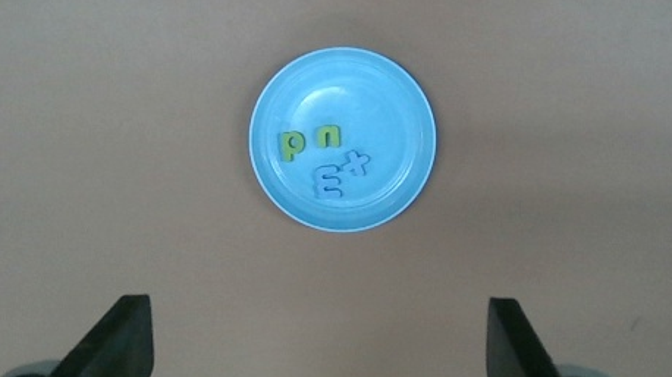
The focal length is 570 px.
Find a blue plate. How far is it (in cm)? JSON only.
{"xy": [342, 126], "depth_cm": 62.9}
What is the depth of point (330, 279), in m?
0.649
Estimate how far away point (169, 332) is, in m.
0.650
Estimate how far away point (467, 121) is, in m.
0.637
